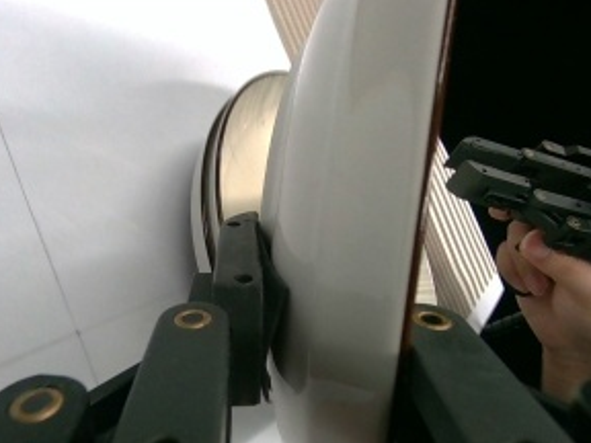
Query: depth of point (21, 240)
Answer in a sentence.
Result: The distance from the camera to point (21, 240) comes out to 14 centimetres.
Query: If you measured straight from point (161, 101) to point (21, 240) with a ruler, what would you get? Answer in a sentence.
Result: In the real scene, point (161, 101) and point (21, 240) are separated by 10 centimetres, point to point.
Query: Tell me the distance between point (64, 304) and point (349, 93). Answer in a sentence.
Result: The vector from point (64, 304) to point (349, 93) has a length of 12 centimetres.
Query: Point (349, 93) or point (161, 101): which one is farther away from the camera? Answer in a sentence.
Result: Of point (349, 93) and point (161, 101), the camera is farther from point (161, 101).
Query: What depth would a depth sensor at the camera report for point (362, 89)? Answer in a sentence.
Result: Seen from the camera, point (362, 89) lies at a depth of 6 centimetres.
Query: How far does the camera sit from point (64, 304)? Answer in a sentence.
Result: Seen from the camera, point (64, 304) lies at a depth of 14 centimetres.
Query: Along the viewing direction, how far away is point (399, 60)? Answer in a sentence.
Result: The scene depth at point (399, 60) is 6 centimetres.
